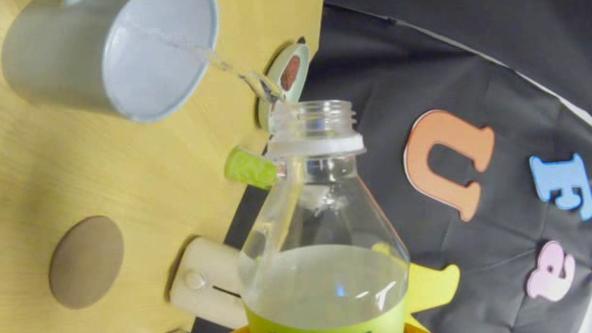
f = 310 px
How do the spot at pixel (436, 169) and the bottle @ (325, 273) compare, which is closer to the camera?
The bottle @ (325, 273), I think.
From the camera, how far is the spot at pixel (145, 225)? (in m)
Around 0.341 m.
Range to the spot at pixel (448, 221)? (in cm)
About 74.7 cm from the camera.
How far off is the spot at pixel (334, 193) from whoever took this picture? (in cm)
Around 10.4 cm.
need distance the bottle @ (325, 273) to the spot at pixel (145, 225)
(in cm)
It comes to 31.9 cm.
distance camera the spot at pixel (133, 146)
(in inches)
Maybe 11.2 in.
